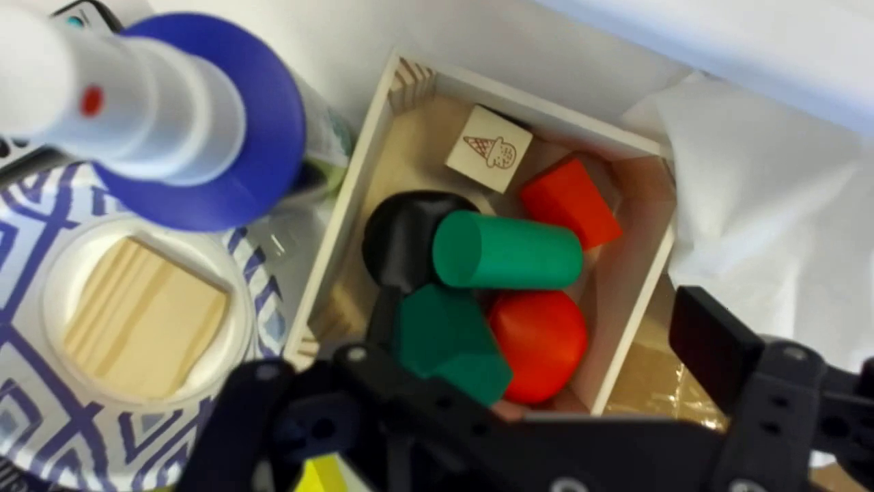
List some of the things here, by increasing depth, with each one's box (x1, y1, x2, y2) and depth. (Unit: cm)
1. white plastic bag: [626, 77, 874, 372], 19.4 cm
2. dark green hexagonal block: [394, 284, 512, 406], 19.4 cm
3. green cylinder: [432, 211, 583, 290], 19.9 cm
4. striped wooden block: [389, 58, 436, 115], 19.9 cm
5. black round object: [362, 191, 479, 294], 22.0 cm
6. red rounded block: [489, 291, 587, 405], 22.4 cm
7. wooden ice cream block: [447, 106, 533, 193], 22.9 cm
8. red rectangular block: [520, 155, 621, 250], 22.9 cm
9. blue patterned plate: [0, 164, 287, 491], 24.1 cm
10. striped wooden block: [63, 238, 229, 400], 25.1 cm
11. wooden box: [286, 55, 675, 415], 25.3 cm

